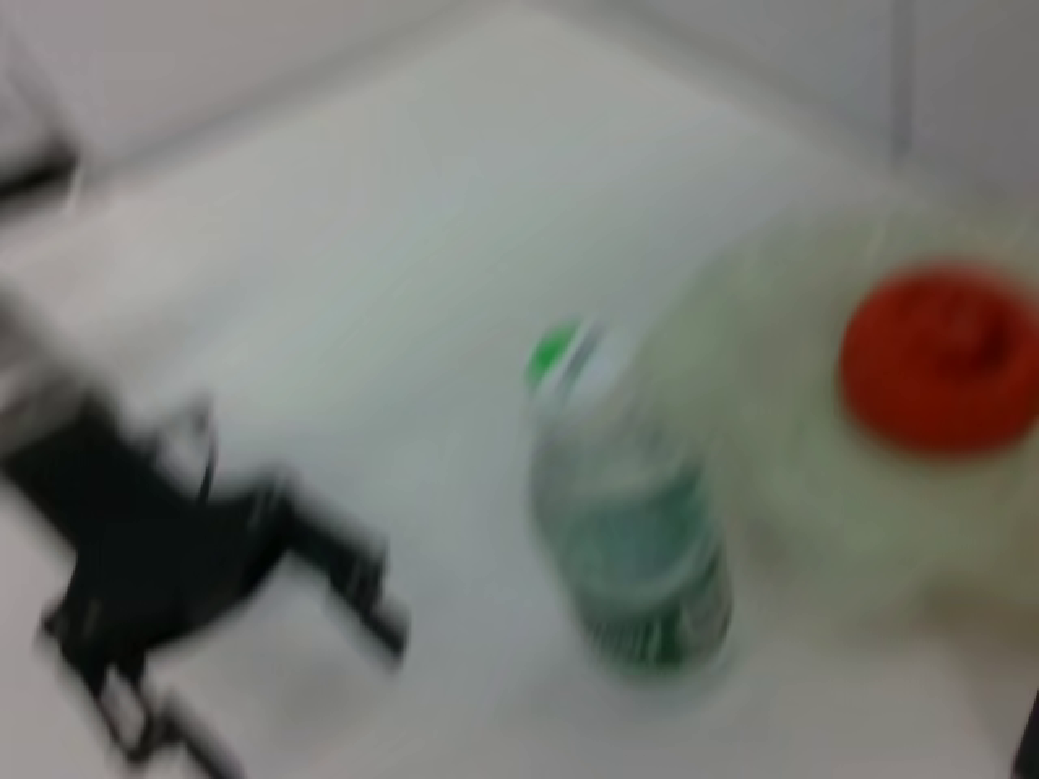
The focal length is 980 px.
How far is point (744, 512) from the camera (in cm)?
42.7
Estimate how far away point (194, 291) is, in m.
0.633
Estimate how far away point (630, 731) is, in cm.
37.4
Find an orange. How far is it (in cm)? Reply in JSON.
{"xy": [944, 356], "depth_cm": 39.8}
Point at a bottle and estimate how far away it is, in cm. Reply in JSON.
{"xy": [635, 552], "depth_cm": 31.3}
